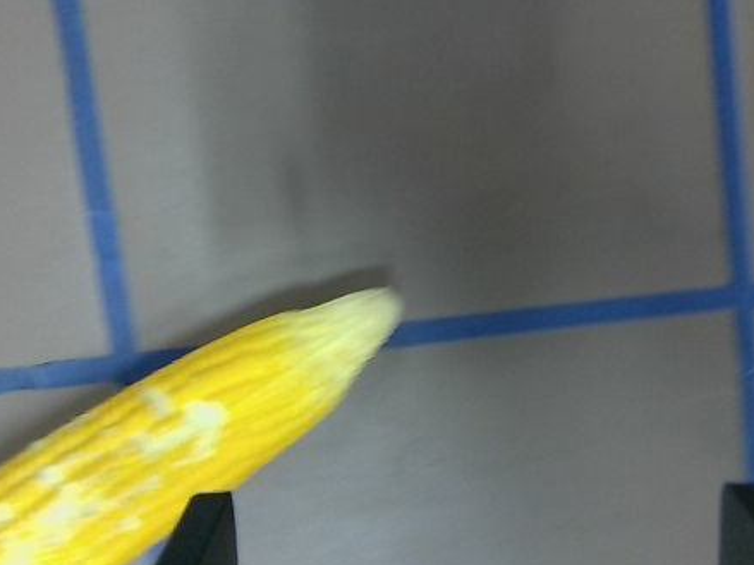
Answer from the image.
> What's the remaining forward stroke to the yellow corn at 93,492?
0.102 m
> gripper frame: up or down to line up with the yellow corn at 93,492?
Down
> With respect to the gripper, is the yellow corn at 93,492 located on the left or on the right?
Left
